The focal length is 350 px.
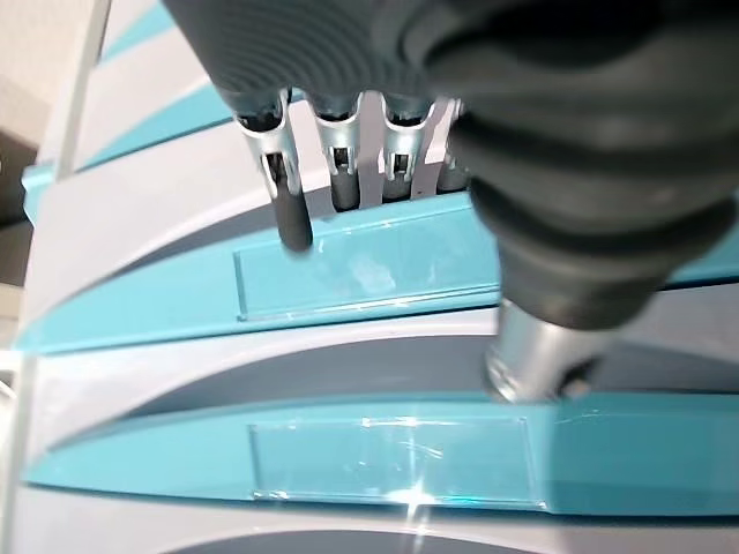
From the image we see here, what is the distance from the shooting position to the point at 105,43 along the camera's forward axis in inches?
11.10

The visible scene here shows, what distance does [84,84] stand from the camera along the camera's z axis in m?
0.278

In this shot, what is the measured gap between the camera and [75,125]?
0.866 ft

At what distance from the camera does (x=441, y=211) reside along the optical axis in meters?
0.107

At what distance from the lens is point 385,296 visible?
0.111 metres

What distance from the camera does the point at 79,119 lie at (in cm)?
26.5
